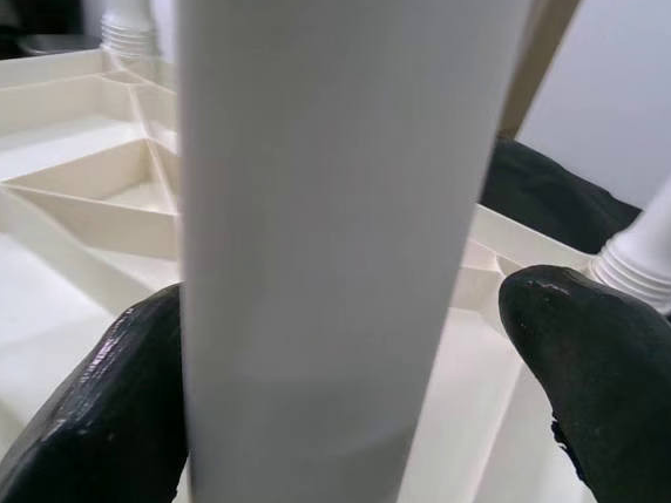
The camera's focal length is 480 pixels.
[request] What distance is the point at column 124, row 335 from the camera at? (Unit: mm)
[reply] Approx. 69 millimeters.
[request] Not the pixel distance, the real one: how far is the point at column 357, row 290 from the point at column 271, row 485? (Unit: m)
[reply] Approx. 0.03 meters.
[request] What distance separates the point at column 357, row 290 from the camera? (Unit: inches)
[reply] Approx. 2 inches.
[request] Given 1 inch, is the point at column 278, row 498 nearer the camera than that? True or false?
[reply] False.
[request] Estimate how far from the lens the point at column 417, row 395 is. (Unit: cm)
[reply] Approx. 7 centimeters.
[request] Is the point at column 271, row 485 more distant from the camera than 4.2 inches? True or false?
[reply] False.
